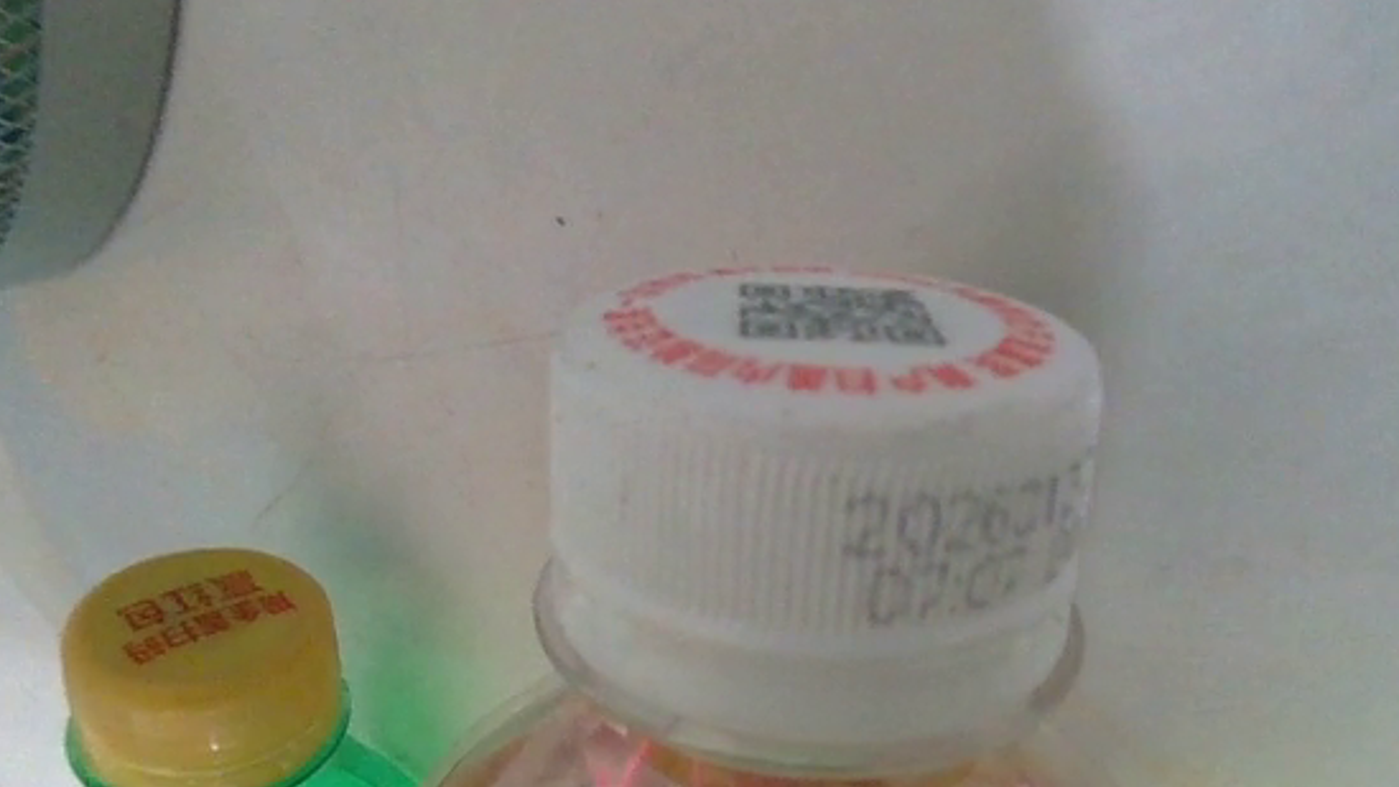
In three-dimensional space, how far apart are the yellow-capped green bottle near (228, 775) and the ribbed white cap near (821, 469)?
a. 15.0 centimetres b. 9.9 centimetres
b. 9.9 centimetres
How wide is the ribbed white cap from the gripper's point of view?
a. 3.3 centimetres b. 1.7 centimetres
a. 3.3 centimetres
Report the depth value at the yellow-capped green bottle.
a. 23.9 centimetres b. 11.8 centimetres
b. 11.8 centimetres
